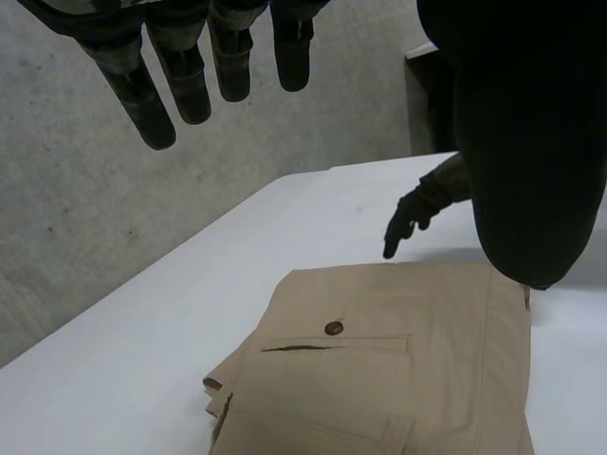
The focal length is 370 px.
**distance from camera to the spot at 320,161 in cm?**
117.8 centimetres

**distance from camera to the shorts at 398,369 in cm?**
29.1 centimetres

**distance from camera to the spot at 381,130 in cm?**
147.1 centimetres

